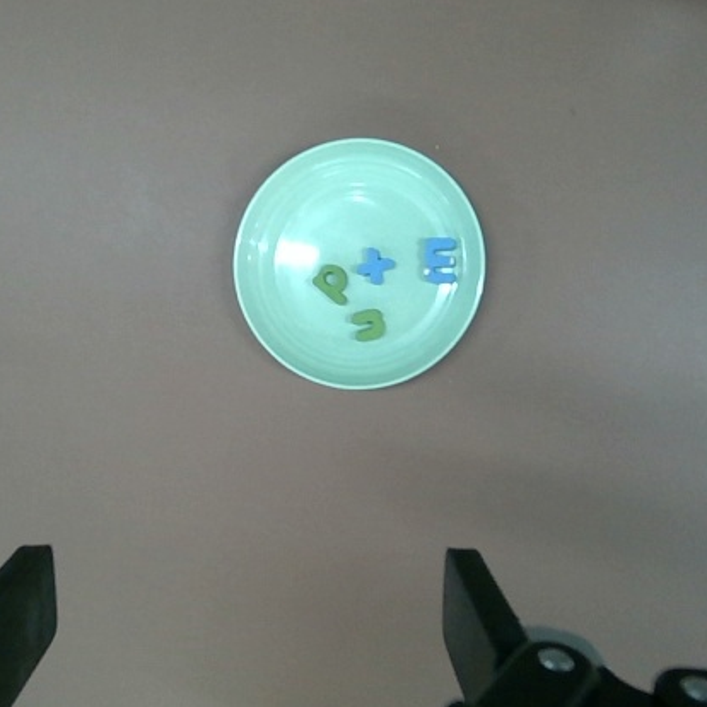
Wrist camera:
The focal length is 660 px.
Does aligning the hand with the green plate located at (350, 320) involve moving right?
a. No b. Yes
b

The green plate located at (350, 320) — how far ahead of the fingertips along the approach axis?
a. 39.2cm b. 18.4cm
a

